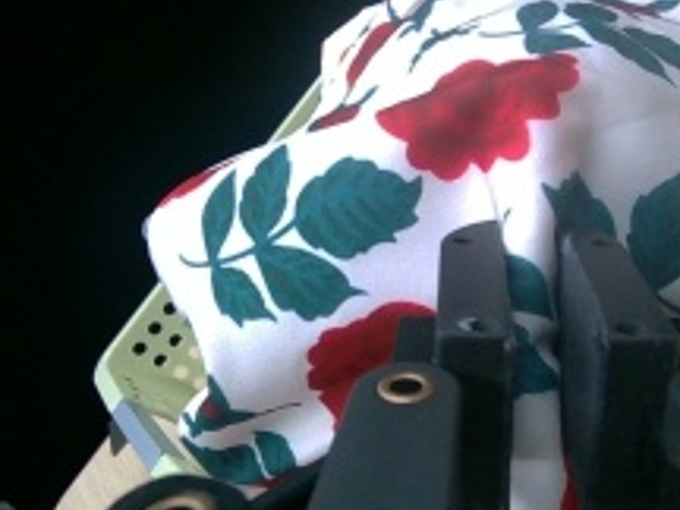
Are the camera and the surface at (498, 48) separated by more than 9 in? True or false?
false

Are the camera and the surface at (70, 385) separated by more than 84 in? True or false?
false

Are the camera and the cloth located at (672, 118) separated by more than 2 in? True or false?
true

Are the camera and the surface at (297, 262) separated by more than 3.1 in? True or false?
true

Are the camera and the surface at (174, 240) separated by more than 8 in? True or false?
false

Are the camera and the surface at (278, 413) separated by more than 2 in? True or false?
true

